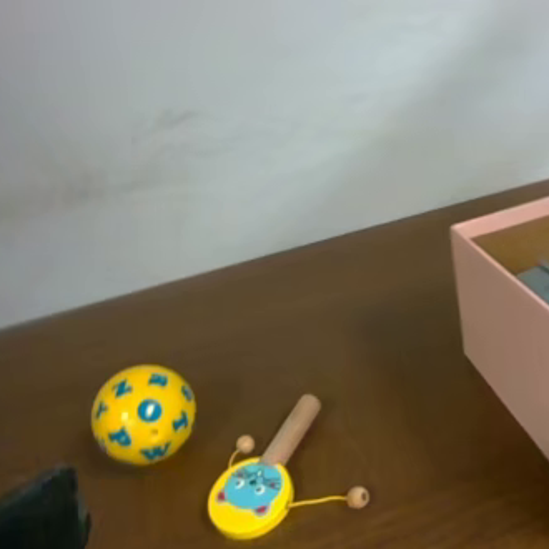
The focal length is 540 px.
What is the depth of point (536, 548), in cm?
26.0
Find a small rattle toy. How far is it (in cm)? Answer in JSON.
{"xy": [250, 499], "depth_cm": 30.9}
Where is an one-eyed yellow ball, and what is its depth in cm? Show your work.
Location: (147, 400)
Endpoints: (92, 415), (193, 415)
Apparent span = 193 − 92 = 101 px
Real span ≈ 6.2 cm
Distance from the camera = focal length × real span ÷ apparent span = 540 × 6.2 ÷ 101 = 33.1 cm
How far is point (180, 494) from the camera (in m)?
0.337
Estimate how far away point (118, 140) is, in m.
0.545
